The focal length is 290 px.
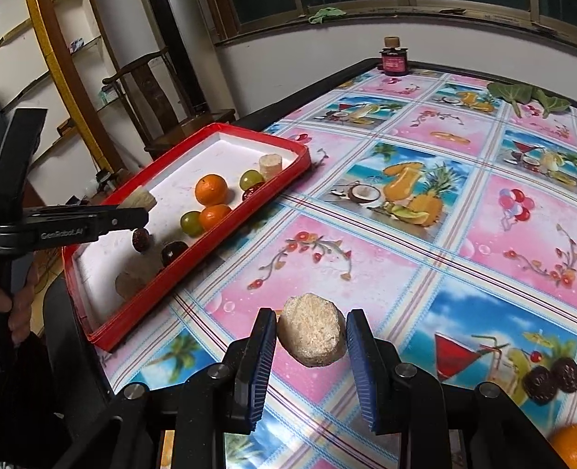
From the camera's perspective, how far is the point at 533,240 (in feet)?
0.585

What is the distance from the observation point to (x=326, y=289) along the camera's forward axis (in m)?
0.210

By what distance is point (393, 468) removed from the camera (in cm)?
11.0

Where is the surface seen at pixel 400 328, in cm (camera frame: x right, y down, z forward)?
(7.3, 6.2, 17.1)

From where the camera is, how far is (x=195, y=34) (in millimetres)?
1522

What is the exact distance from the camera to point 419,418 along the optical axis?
54 mm

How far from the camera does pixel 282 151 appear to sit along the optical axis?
34.3cm

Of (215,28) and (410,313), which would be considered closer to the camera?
(410,313)

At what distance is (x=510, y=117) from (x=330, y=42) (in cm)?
130.7

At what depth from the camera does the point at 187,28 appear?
1455mm

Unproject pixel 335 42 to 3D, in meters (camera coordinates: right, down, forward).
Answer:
(0.232, -1.040, 1.277)

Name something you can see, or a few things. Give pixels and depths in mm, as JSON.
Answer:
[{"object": "round cane chunk", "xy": [312, 336], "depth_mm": 117}, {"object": "tray", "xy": [191, 258], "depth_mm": 242}, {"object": "small dark jar", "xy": [393, 56], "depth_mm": 497}]

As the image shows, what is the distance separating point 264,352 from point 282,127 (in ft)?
1.342

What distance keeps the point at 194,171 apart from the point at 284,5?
1689 millimetres

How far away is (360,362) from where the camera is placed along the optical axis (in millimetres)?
85

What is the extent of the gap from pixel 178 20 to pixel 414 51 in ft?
4.768

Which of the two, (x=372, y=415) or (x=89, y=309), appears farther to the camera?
(x=89, y=309)

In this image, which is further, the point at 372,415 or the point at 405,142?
the point at 405,142
